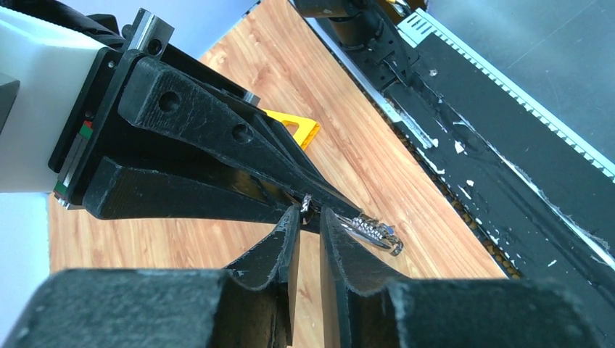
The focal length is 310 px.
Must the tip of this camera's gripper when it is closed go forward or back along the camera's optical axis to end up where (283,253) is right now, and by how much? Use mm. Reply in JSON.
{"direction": "back", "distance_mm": 58}

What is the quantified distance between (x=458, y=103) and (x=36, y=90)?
38.3cm

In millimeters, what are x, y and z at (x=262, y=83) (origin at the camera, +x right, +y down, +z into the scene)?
(-85, -159, 530)

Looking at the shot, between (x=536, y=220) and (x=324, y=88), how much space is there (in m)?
0.314

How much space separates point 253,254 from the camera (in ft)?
0.296

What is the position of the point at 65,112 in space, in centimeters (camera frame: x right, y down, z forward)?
(-8.6, -2.3, 10.8)

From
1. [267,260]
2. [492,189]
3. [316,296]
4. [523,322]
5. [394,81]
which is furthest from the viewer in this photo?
[394,81]

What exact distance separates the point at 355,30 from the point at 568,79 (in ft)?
0.829

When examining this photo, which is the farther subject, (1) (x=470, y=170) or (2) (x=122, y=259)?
(2) (x=122, y=259)

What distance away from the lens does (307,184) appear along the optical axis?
0.490 feet

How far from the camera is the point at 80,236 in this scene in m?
0.628

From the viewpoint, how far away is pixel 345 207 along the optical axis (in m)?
0.164

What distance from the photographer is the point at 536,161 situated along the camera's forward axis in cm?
32.0

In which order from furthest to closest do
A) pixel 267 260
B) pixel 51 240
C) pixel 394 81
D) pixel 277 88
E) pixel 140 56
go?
pixel 51 240 → pixel 277 88 → pixel 394 81 → pixel 140 56 → pixel 267 260

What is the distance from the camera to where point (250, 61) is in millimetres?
560

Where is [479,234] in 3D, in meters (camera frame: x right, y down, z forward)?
(0.176, 0.061, 0.330)

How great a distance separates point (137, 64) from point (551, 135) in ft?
1.228

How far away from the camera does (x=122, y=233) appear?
57.6 centimetres

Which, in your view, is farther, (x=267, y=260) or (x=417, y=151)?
(x=417, y=151)

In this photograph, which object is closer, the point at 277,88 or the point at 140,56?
the point at 140,56

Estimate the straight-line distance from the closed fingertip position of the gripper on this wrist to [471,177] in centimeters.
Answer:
26.4

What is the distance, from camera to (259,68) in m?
0.545

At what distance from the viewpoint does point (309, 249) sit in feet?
1.326

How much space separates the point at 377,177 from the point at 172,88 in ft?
1.034

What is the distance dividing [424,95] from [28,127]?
0.387 meters

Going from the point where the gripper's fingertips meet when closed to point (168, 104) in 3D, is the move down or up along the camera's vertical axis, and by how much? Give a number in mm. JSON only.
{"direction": "up", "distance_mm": 43}

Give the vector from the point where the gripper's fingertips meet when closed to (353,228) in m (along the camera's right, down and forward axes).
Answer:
(0.023, 0.010, 0.019)
